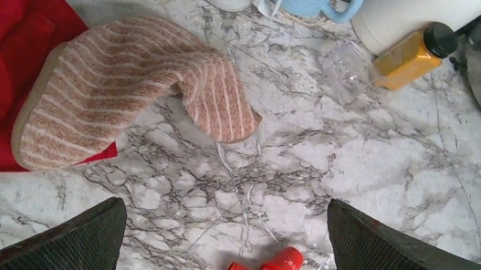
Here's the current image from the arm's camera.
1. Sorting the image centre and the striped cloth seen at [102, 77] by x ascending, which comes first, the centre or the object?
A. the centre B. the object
B.
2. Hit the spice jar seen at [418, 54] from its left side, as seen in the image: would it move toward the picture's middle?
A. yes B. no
B.
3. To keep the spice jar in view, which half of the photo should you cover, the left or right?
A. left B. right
A.
